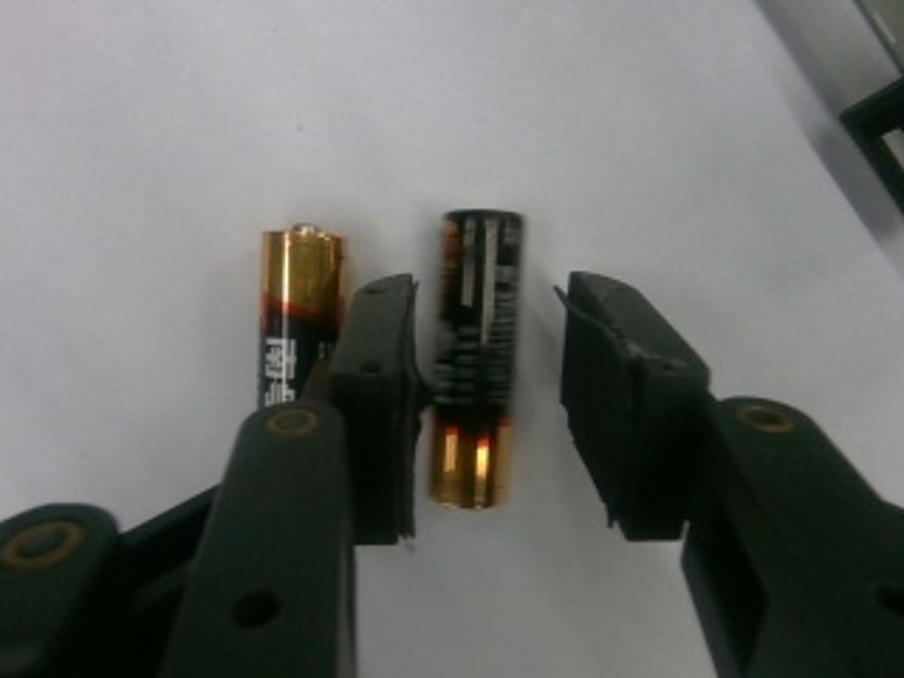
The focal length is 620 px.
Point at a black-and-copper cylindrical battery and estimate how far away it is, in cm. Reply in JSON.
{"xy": [478, 351], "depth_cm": 10.1}
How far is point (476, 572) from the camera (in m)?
0.118
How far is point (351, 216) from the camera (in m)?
0.111
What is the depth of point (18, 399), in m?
0.113
